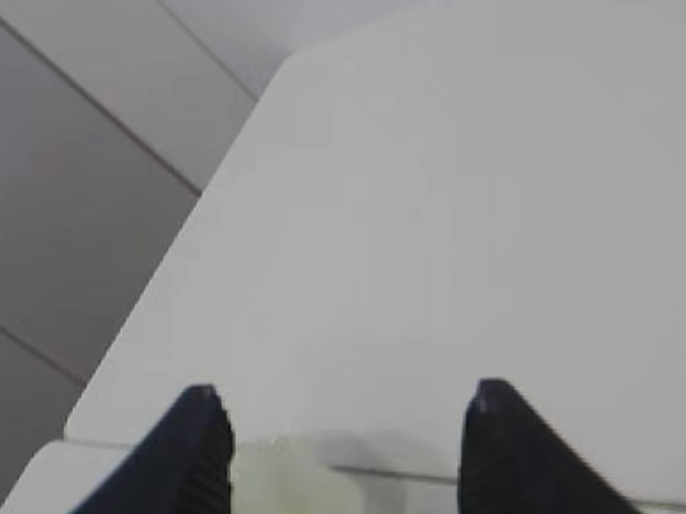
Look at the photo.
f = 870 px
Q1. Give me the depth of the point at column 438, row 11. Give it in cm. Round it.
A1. Approximately 99 cm.

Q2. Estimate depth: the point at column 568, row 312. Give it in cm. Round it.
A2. Approximately 57 cm.

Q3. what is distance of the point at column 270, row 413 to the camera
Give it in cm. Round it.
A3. Approximately 71 cm.

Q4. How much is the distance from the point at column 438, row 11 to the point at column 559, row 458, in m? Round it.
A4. I'd say 0.95 m.

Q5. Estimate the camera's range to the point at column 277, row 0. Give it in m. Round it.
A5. About 1.14 m from the camera.

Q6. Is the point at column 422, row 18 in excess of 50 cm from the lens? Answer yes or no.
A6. Yes.

